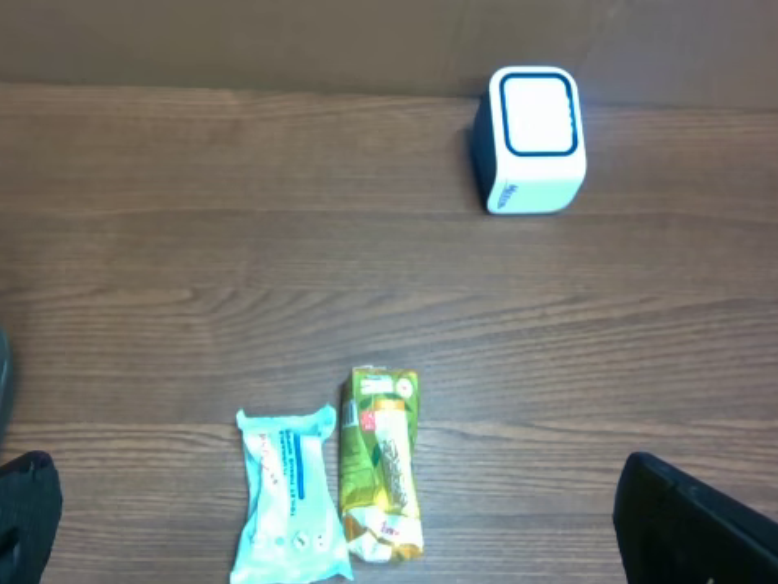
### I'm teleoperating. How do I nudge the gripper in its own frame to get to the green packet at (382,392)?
0.040 meters right / 0.169 meters down / 0.255 meters forward

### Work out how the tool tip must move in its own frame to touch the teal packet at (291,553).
0.026 meters left / 0.250 meters down / 0.179 meters forward

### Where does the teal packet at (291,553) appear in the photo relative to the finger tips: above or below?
below

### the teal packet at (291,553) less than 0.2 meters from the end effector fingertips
no

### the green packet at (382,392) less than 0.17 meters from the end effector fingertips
no

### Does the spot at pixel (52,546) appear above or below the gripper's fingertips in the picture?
below

